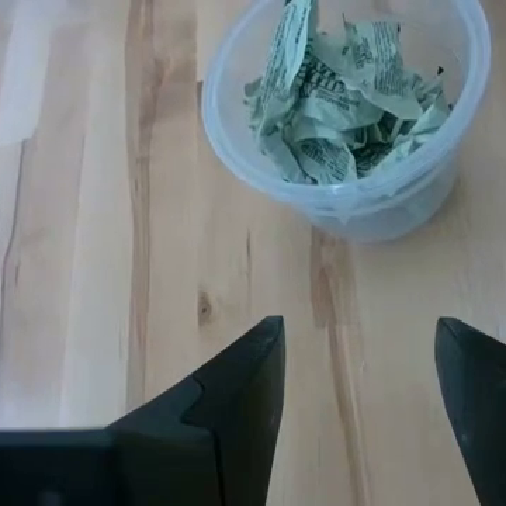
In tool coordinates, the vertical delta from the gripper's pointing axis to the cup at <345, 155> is 0.034 m up.
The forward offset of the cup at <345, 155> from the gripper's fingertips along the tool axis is 0.072 m.
